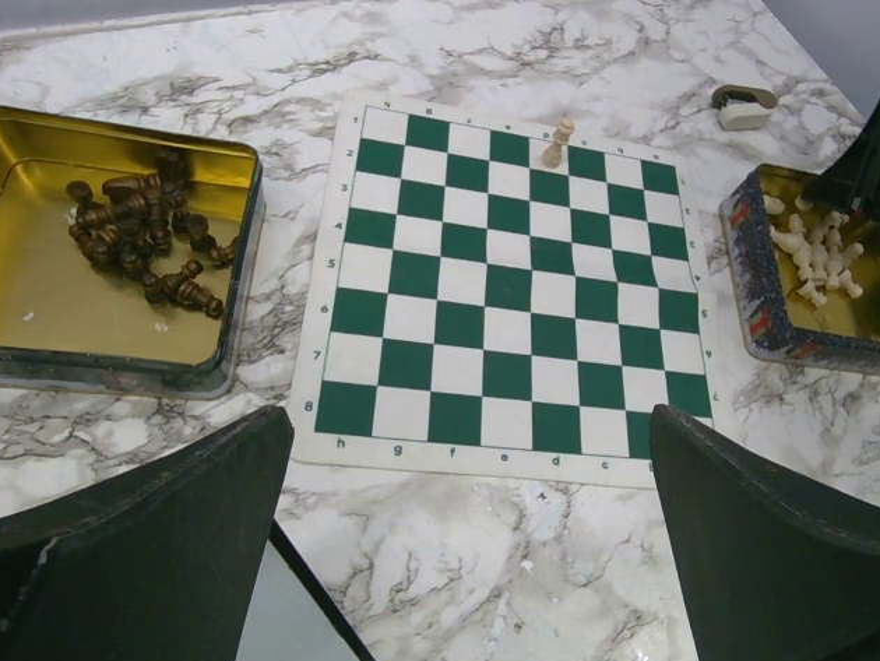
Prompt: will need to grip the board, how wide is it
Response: approx. 32.3 cm

